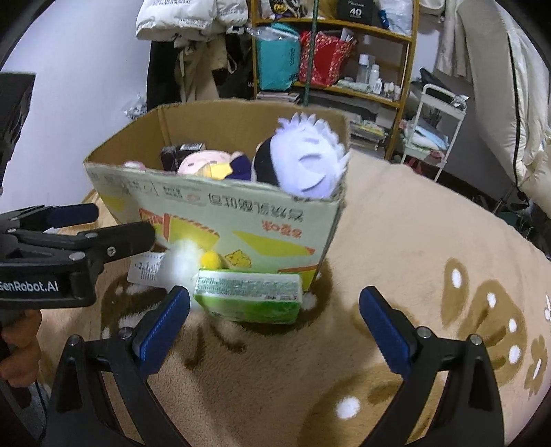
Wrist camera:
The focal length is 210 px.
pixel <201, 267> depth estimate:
0.154 metres
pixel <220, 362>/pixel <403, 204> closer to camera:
Pixel <220, 362>
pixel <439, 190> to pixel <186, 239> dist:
0.416 metres
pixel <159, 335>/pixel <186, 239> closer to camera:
Pixel <159, 335>
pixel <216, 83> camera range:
0.834 metres
